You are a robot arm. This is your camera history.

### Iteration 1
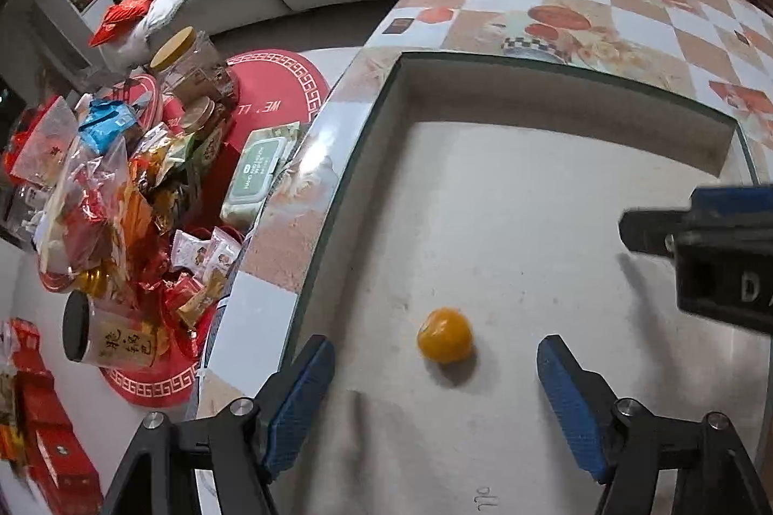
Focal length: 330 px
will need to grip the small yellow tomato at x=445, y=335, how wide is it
Approx. 2.2 cm

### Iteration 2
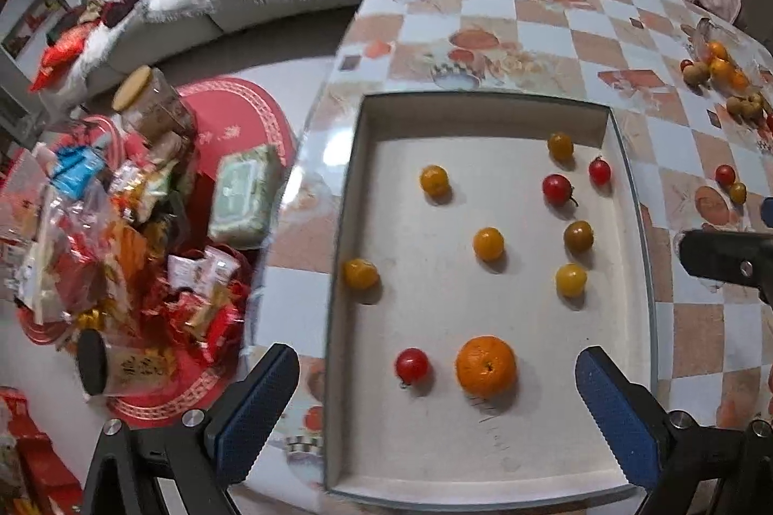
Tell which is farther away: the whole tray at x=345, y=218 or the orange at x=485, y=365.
The whole tray
